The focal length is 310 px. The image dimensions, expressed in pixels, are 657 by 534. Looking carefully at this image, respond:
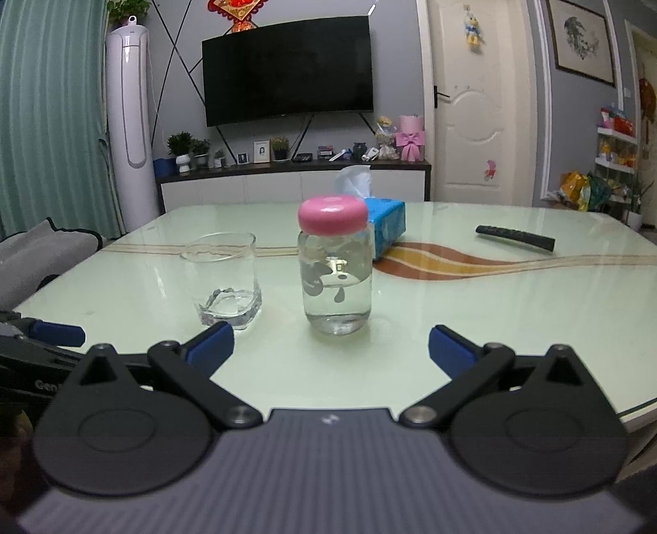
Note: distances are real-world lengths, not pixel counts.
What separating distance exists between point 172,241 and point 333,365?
51.4cm

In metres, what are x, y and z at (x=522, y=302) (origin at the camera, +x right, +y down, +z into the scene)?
(0.246, 0.057, 0.337)

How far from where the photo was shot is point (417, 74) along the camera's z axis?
184.4 cm

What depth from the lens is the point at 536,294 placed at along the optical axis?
1.144 feet

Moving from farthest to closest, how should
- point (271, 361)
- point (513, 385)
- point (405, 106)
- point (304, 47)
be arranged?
point (405, 106), point (304, 47), point (271, 361), point (513, 385)

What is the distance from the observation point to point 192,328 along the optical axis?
0.328m

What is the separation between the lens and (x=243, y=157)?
2.164 metres

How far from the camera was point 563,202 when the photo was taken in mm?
2122

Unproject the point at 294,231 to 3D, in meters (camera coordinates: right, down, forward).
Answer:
(-0.079, -0.056, 0.638)

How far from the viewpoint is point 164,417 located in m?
0.050

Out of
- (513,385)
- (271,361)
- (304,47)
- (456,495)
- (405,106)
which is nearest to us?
(456,495)

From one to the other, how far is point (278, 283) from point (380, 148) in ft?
5.854

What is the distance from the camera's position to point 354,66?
1.758 m

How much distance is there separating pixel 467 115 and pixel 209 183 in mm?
2105

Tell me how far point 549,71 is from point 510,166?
1.023 meters

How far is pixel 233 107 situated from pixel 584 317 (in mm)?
2269

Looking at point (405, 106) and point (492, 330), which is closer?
point (492, 330)

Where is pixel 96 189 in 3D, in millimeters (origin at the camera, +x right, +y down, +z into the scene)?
(-1877, -545, 1838)

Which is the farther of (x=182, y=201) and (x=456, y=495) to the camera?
(x=182, y=201)

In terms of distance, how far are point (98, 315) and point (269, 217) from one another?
1.573ft

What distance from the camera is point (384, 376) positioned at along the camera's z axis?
0.254 meters

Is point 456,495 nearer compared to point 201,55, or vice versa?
point 456,495

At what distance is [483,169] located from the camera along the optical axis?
7.649ft
